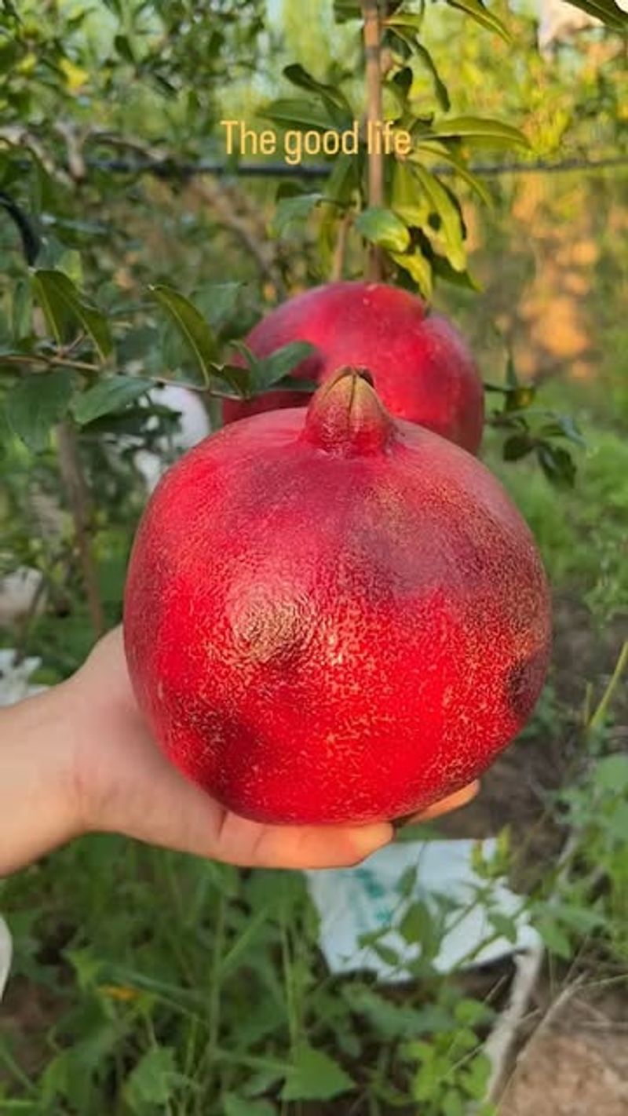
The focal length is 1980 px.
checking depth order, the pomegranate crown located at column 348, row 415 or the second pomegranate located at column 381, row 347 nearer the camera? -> pomegranate crown
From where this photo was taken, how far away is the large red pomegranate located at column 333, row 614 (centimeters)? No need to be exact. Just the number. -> 69
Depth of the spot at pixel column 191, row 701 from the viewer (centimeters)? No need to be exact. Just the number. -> 71
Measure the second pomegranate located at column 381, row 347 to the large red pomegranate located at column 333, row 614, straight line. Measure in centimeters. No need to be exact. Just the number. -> 18
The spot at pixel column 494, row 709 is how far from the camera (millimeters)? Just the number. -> 719
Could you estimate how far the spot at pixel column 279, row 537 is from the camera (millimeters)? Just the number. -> 690
